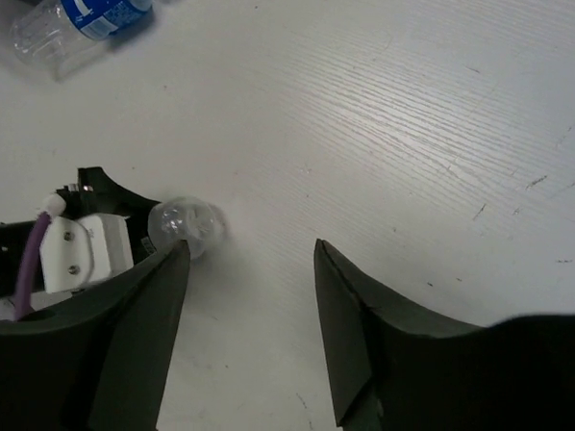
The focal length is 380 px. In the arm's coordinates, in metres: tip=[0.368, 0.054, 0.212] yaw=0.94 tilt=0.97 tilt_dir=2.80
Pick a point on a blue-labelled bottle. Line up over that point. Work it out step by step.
Blue-labelled bottle: pixel (95, 2)
Where the gripper would land: (349, 230)
Offset right in the picture ~ -0.240 m
Offset up in the picture ~ 0.226 m
Picture right, in the arm's axes = (cos(yaw), sin(yaw)) = (cos(0.94), sin(0.94)) = (0.590, 0.808)
Picture up, in the arm's axes = (-sin(yaw), cos(yaw)) = (-0.808, 0.590)
Move = offset right * picture right + offset up * picture up = -0.240 * (0.590, 0.808) + 0.226 * (-0.808, 0.590) = (-0.324, -0.061) m
New position = tip + move = (0.368, 0.054) + (-0.324, -0.061) = (0.044, -0.007) m
Distance to move = sqrt((-0.324)**2 + (-0.061)**2) = 0.330 m
Lined up before moving (within 0.02 m)? 0.330 >= 0.02, so no
